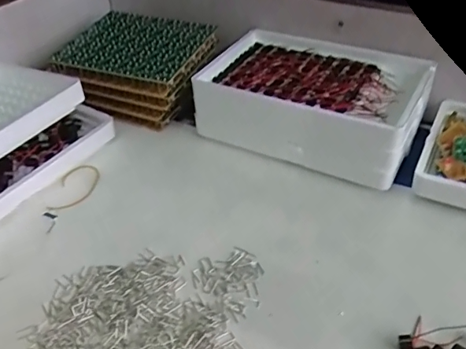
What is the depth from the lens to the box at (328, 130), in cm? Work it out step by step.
Edge pixels: (191, 78), (413, 140)
Physical size across the line of sight ≈ 27.0 cm
Apparent size = √((413 - 191)² + (140 - 78)²) = 230 px
Focal length ≈ 470 px
Depth = focal length × physical size / apparent size = 470 × 27.0 / 230 = 55.2 cm
